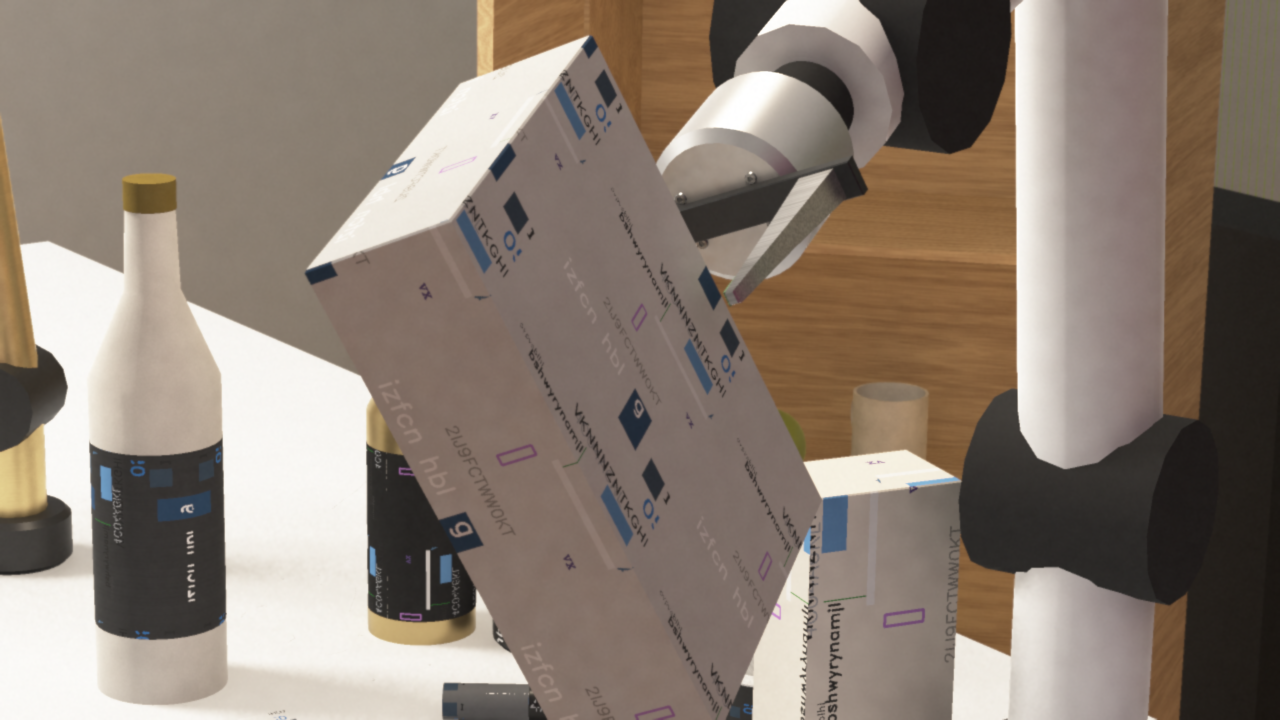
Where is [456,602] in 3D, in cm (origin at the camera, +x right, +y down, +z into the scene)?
(-11.2, 14.8, 186.6)

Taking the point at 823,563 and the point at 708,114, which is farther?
the point at 823,563

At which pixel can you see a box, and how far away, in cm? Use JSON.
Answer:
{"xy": [573, 393], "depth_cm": 105.2}

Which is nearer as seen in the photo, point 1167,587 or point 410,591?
point 1167,587

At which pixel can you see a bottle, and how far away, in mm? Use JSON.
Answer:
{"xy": [156, 475], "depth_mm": 1728}

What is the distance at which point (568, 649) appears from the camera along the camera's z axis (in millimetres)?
1079

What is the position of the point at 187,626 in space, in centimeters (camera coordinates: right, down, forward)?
(-25.9, 15.3, 175.7)

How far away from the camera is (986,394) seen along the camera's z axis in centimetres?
315.0

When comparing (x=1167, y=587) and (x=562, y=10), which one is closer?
(x=1167, y=587)

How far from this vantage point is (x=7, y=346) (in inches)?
76.90

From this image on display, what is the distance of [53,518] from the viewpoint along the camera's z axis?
1984mm

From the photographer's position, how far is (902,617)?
1.643 meters

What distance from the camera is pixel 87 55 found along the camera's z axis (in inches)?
193.64

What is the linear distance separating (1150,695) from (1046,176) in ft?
4.502

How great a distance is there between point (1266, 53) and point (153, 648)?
372.6cm

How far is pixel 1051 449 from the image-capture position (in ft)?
5.067

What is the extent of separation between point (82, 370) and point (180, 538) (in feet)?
2.457

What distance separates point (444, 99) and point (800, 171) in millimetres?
4126

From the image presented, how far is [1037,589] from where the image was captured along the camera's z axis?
157.2cm
